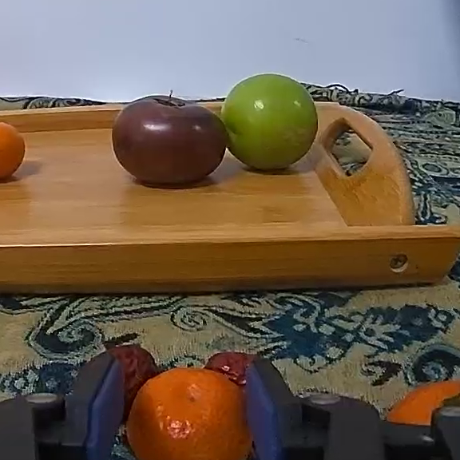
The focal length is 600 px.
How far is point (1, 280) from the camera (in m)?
0.247
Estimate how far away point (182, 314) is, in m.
0.239
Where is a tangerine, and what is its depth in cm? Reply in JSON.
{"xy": [186, 426], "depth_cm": 15.4}
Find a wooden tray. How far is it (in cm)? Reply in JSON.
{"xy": [124, 239], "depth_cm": 23.9}
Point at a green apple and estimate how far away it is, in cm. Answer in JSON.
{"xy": [270, 113], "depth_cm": 33.7}
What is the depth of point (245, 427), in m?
0.160
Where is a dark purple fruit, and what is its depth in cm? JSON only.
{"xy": [168, 141], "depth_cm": 32.3}
